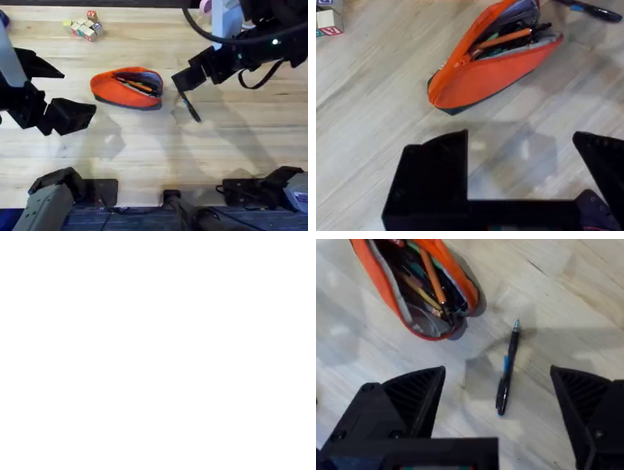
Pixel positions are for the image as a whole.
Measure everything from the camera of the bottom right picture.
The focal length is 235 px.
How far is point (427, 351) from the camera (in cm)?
36.5
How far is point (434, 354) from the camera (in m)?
0.36
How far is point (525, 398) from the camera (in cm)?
35.6
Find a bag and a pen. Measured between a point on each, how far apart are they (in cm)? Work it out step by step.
Bag: pixel (414, 291), depth ~ 33.7 cm
Pen: pixel (506, 369), depth ~ 34.7 cm
Offset across the image ~ 17.5 cm
Depth offset = 34.7 - 33.7 = 1.0 cm
Straight-line distance = sqrt(offset across the image**2 + depth offset**2) = sqrt(17.5**2 + 1.0**2) = 17.5 cm
